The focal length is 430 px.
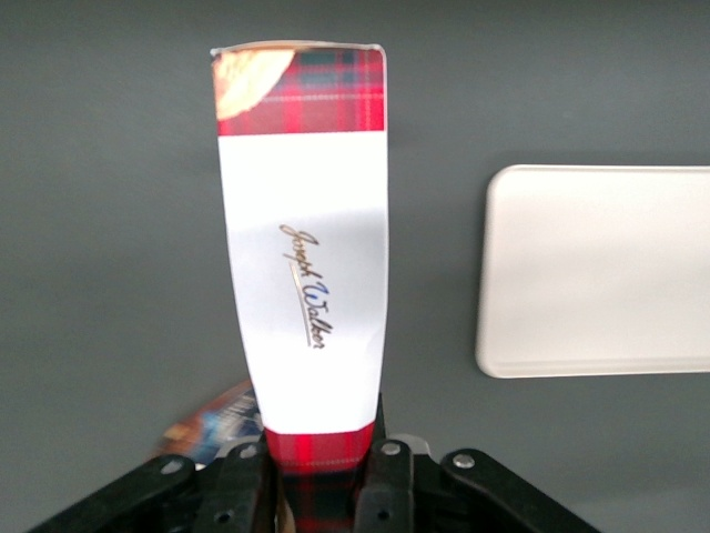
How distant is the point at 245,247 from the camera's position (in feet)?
0.31

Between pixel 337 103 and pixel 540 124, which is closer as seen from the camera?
pixel 337 103

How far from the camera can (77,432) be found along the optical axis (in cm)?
51.9

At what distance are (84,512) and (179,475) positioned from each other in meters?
0.02

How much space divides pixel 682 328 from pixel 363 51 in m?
0.62

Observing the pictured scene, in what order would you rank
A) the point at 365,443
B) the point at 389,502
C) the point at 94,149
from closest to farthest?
the point at 389,502 → the point at 365,443 → the point at 94,149

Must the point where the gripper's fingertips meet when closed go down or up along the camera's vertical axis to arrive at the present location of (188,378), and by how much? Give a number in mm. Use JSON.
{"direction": "down", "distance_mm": 75}

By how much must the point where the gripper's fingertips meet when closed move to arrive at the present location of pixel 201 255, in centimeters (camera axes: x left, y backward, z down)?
(16.6, -32.6, -7.1)

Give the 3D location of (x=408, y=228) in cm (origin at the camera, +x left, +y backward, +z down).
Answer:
(-5.9, -49.8, -5.1)

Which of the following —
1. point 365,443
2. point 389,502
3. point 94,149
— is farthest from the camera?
point 94,149

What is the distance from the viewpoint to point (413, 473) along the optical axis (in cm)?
10.7

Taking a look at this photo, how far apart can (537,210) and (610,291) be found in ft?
0.47

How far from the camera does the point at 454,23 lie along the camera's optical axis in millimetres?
454

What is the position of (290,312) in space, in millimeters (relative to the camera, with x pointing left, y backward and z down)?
(16, -99, 9)

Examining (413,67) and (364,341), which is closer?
(364,341)

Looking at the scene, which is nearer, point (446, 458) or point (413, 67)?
point (446, 458)

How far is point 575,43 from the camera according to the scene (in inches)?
18.29

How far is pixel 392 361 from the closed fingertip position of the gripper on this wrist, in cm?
37.6

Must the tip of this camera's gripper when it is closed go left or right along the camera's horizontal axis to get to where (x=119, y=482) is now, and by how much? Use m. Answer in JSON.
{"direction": "left", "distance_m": 0.046}

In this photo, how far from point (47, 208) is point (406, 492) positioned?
0.53 meters

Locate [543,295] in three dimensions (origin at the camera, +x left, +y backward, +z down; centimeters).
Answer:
(-22.7, -52.7, 2.9)

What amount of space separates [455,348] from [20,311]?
0.51m

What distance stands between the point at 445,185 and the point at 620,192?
8.19 inches

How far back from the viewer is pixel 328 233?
0.312 ft

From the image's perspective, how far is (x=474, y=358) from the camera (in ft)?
1.76

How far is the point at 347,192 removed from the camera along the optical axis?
0.09 metres

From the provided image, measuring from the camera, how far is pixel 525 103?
0.48 m
